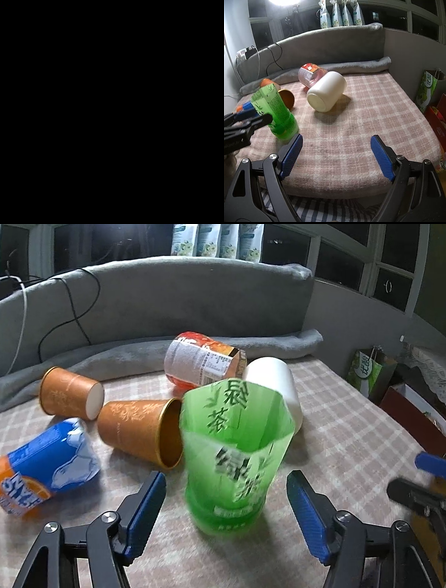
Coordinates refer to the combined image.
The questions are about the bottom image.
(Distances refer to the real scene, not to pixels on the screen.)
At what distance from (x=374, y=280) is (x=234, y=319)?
1.82 meters

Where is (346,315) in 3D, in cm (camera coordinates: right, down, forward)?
(36.2, -27.2, 52.8)

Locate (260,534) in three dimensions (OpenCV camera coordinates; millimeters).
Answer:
(34, 113, 166)

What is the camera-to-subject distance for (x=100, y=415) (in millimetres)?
203

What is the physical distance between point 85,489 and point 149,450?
3.60 inches

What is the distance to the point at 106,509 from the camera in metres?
0.17

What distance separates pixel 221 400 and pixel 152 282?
0.30m

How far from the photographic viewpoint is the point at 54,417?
25.6 cm

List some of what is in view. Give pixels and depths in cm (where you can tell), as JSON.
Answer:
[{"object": "tilted green cup", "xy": [234, 458], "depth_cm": 9.6}, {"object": "white cup", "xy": [276, 384]}, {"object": "labelled jar", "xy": [201, 362], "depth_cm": 27.2}, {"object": "orange paper cup", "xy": [140, 430], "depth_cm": 18.4}]

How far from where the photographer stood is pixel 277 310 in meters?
0.45

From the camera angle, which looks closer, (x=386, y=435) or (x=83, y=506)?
(x=83, y=506)

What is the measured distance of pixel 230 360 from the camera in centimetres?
26.3

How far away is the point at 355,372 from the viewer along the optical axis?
0.65m

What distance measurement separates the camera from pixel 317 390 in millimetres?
365

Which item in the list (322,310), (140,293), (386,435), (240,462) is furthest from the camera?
(322,310)

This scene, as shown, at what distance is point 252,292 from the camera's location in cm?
39.9

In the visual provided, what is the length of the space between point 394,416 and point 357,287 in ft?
4.89

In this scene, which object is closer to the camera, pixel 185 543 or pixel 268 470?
pixel 268 470
